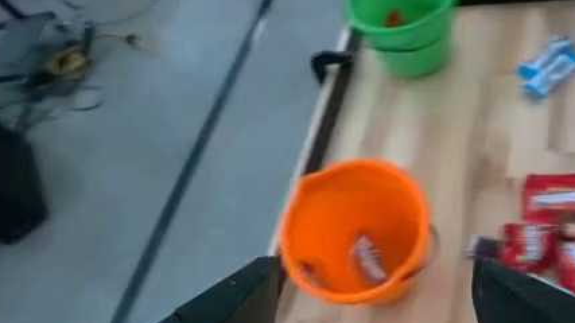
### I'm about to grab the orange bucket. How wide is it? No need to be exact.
About 17 cm across.

